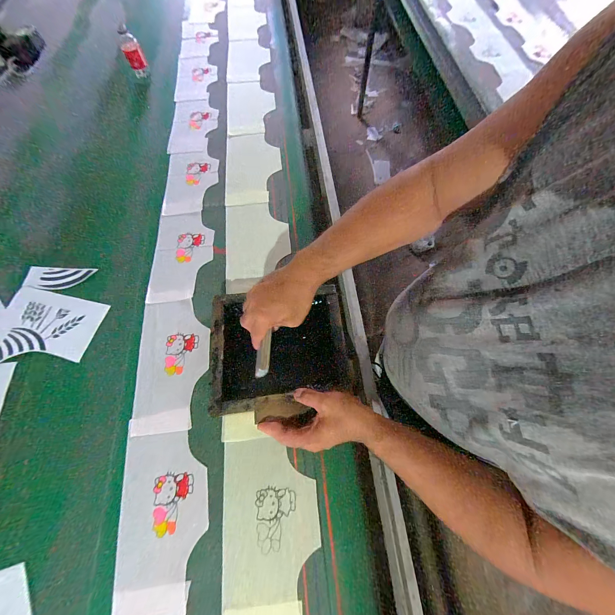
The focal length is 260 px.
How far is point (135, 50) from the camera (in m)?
0.834
